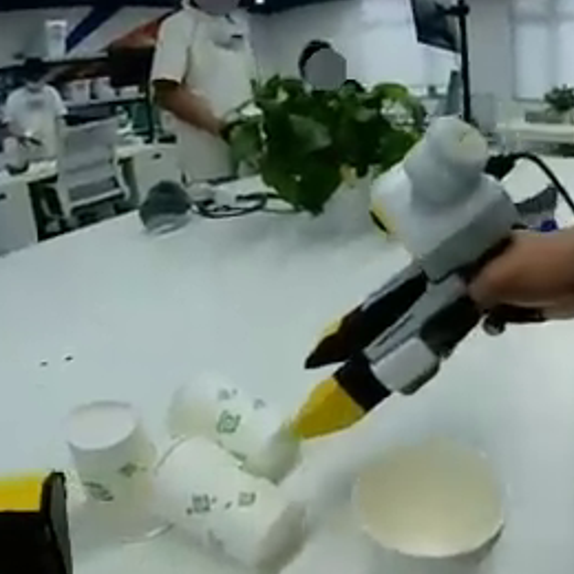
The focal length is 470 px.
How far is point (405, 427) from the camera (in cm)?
38.1
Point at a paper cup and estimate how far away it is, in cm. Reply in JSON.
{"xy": [424, 497], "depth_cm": 19.7}
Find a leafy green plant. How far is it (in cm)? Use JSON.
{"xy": [312, 140], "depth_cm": 76.6}
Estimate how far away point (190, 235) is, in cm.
96.5
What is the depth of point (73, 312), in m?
0.621
